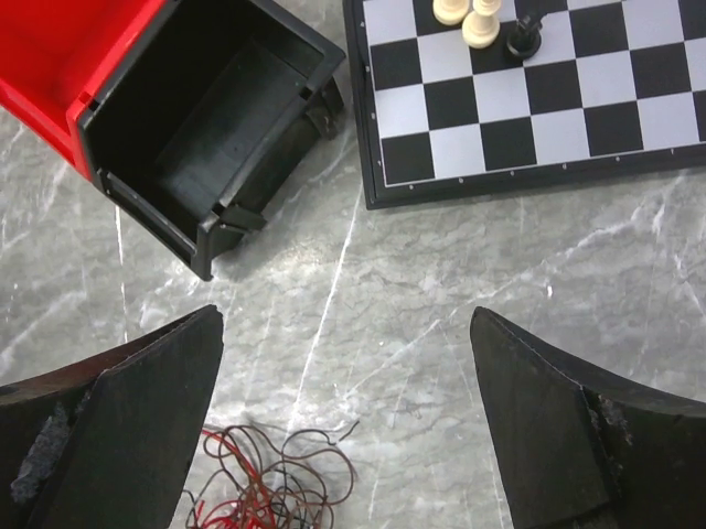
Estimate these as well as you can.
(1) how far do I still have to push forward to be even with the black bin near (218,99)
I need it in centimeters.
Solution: The black bin near (218,99) is 24.7 cm ahead.
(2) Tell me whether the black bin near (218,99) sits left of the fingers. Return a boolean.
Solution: True
